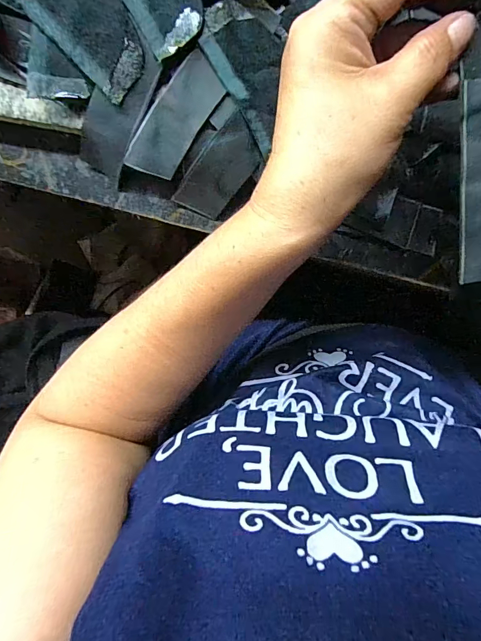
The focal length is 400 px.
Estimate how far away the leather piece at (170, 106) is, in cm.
23.5
